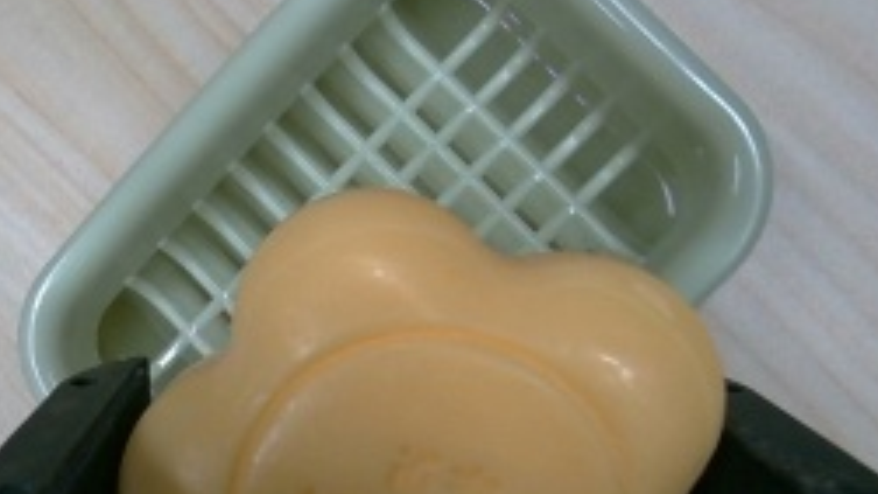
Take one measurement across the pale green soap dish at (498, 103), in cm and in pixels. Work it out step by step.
Real size ≈ 10.3 cm
Edges: (112, 191), (726, 88)
Size in the image = √((726 - 112)² + (191 - 88)²) = 623 px
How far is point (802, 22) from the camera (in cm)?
14.6
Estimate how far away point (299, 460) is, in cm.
7.1
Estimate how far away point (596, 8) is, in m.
0.12
